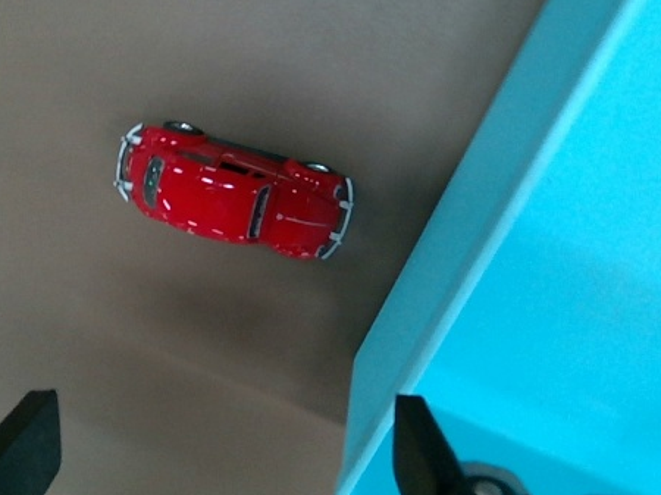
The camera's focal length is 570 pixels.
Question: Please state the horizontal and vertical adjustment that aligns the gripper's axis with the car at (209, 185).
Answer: Move 1.5 centimetres left and 5.6 centimetres up.

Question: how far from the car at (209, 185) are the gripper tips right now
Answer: Estimated at 11.5 centimetres.

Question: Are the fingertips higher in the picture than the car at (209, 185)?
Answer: No.

